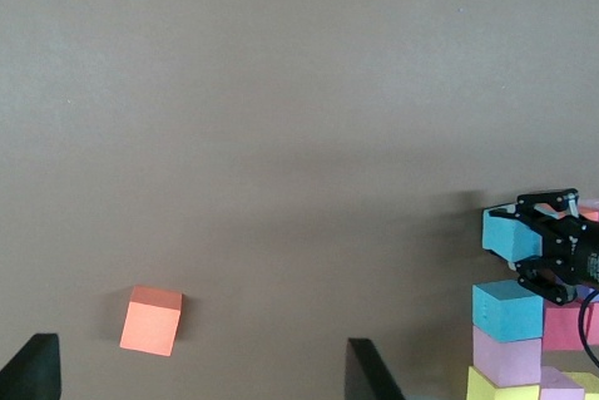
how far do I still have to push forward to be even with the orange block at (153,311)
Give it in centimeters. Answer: 40.7 cm along the approach axis.
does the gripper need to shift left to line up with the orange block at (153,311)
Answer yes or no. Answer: Yes
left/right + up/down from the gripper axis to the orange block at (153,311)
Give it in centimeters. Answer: Go 8.8 cm to the left and 13.2 cm down.
